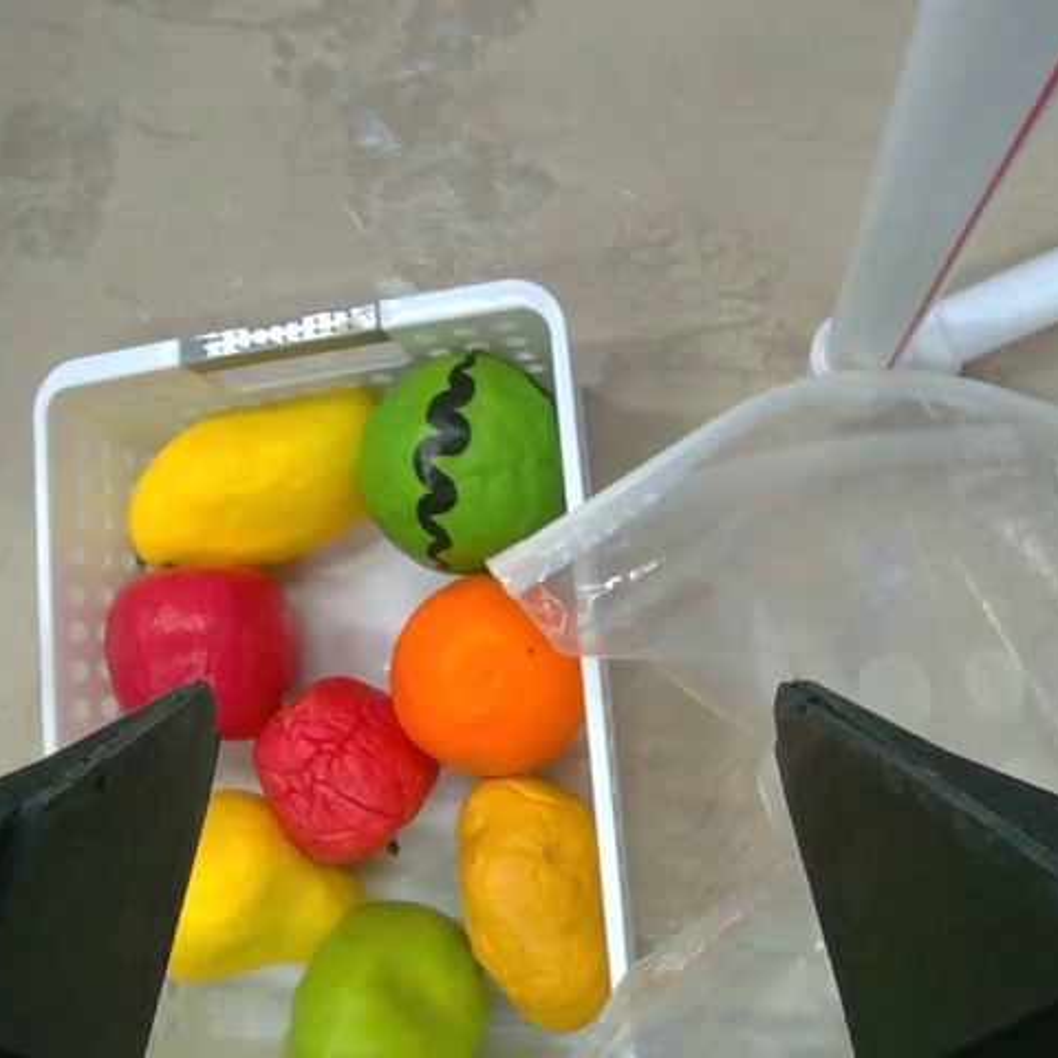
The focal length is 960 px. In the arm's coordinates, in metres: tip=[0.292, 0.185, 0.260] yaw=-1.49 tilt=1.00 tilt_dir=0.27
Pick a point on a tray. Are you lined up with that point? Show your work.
Tray: at (67, 508)
Going straight down, the gripper lands at: (666, 702)
Gap right in the image ≈ -0.221 m
Gap up in the image ≈ 0.074 m
Image right, in the arm's axes = (cos(yaw), sin(yaw)) = (cos(-1.49), sin(-1.49)) = (0.081, -0.997)
Image up, in the arm's axes = (-sin(yaw), cos(yaw)) = (0.997, 0.081)
Move = gap right × image right + gap up × image up = -0.221 × (0.081, -0.997) + 0.074 × (0.997, 0.081) = (0.056, 0.226) m
Goal = tip + move = (0.292, 0.185) + (0.056, 0.226) = (0.348, 0.411) m
Length of the move = √(0.056² + 0.226²) = 0.233 m
Lined up (within 0.02 m)? 0.233 ≥ 0.02, so no
